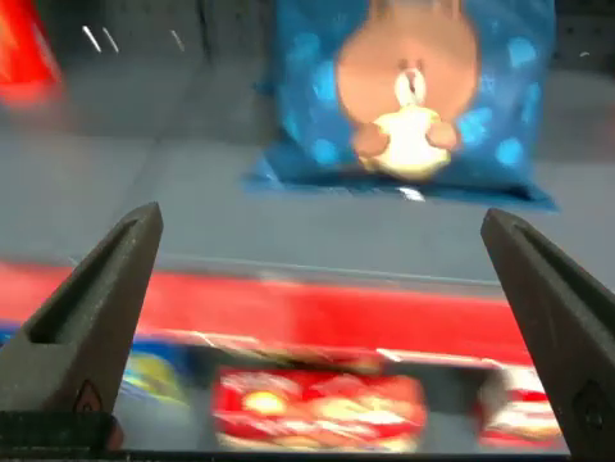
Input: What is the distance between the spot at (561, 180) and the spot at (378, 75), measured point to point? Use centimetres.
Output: roughly 16 cm
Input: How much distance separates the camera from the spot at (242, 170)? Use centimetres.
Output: roughly 31 cm
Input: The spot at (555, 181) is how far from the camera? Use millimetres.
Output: roughly 303 mm
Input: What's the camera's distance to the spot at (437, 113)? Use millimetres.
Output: roughly 256 mm
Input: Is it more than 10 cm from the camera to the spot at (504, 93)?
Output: yep
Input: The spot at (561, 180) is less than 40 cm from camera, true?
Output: yep
